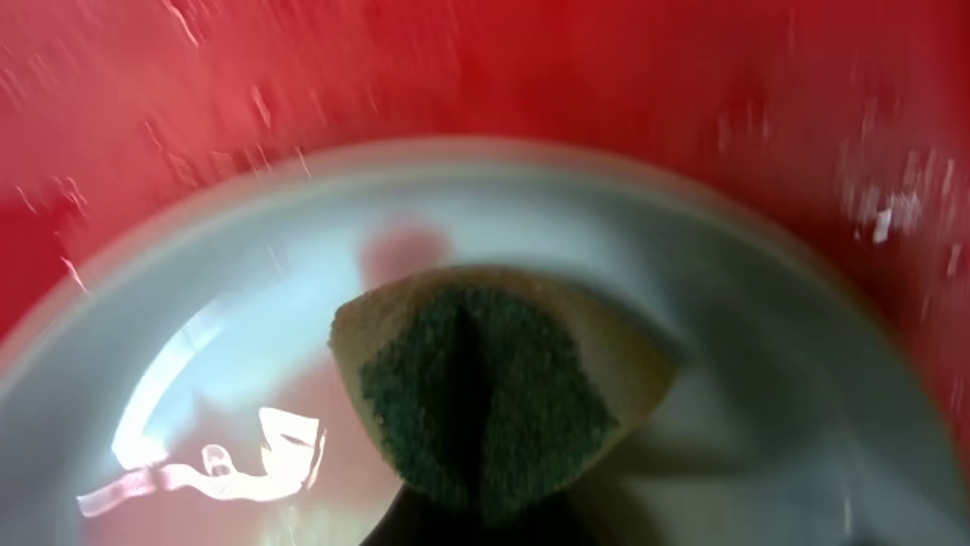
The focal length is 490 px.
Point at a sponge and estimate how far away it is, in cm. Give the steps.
Pixel: (503, 376)
Endpoints: (413, 276), (580, 474)
Size in pixels = √((580 - 413)² + (474 - 276)²) = 259 px
Actual size ≈ 4.6 cm
Distance = focal length · actual size / size in pixels = 490 · 4.6 / 259 = 8.7 cm
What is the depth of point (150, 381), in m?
0.100
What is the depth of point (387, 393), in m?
0.079
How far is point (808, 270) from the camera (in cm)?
9.5
